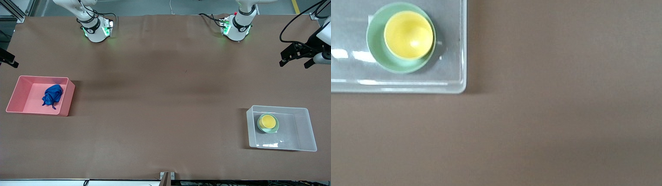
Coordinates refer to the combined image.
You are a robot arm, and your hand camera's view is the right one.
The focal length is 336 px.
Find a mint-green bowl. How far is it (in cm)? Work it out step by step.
Position in the image: (378, 49)
Edge pixels: (401, 1), (401, 73)
Size in the image = 73 − 1 = 72 px
Real size ≈ 12.2 cm
Depth = focal length × real size ÷ size in the image = 336 × 12.2 ÷ 72 = 56.9 cm
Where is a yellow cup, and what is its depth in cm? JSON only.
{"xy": [408, 34], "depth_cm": 59.4}
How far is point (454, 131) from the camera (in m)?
0.634
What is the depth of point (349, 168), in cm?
63.3
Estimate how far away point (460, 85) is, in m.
0.574
